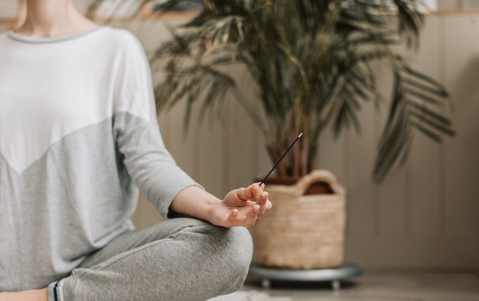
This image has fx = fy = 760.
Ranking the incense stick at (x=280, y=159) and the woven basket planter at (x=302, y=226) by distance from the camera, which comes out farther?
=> the woven basket planter
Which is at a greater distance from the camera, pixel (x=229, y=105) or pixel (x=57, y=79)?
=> pixel (x=229, y=105)
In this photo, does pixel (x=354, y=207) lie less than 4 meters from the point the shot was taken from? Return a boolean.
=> true
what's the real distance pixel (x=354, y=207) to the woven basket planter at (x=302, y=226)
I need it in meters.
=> ~0.51 meters
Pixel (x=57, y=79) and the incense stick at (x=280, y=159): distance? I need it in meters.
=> ~0.71 meters
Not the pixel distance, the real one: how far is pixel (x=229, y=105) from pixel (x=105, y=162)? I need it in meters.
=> ~1.24 meters
